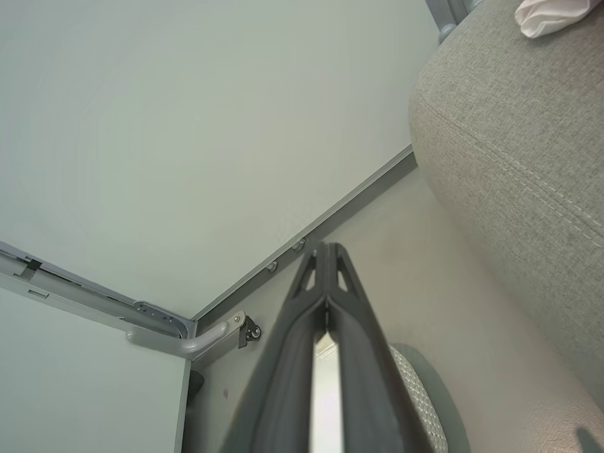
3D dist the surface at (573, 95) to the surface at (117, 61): 0.602 meters.
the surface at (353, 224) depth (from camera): 0.780 meters.
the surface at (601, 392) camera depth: 0.185 meters.
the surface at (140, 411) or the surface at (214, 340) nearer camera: The surface at (140, 411).
